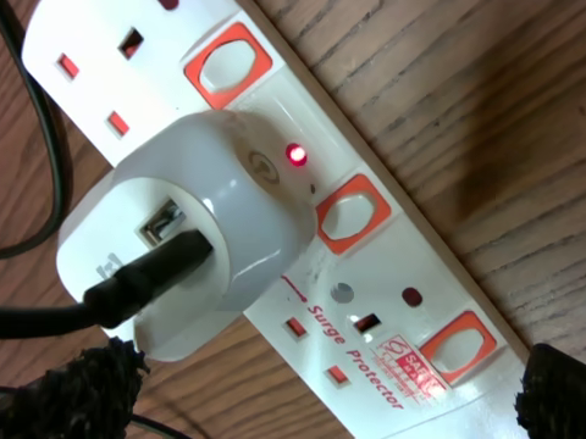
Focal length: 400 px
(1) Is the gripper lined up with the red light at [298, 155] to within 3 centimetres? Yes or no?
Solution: no
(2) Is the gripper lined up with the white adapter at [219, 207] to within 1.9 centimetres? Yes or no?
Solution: no
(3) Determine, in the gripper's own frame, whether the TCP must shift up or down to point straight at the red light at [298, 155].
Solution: up
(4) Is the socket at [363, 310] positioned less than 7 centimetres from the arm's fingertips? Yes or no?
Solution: yes
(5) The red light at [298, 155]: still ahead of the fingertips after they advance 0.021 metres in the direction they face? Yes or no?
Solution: yes
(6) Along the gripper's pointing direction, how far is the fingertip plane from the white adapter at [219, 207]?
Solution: 0.3 inches
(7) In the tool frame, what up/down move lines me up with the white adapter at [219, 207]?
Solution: up by 1.5 inches
